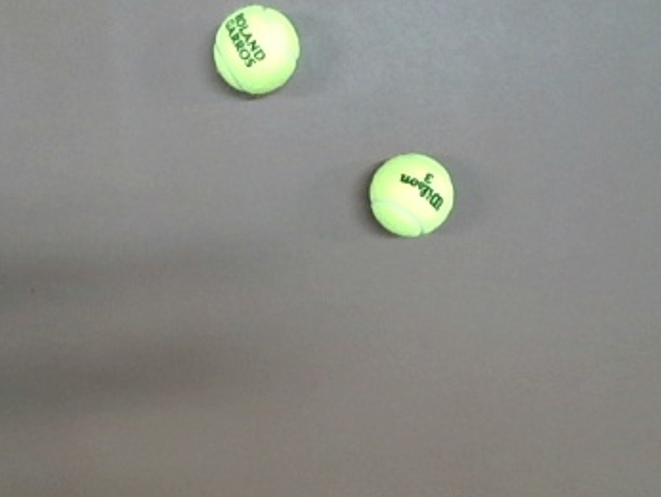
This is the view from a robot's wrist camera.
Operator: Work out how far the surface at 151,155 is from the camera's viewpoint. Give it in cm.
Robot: Roughly 62.6 cm
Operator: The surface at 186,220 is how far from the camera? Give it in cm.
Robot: Roughly 63.7 cm
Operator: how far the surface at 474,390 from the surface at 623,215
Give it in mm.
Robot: Roughly 203 mm
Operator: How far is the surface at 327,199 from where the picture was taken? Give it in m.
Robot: Roughly 0.645 m
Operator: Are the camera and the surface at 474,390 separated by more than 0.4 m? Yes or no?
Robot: Yes
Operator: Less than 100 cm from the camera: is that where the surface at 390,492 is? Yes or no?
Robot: Yes
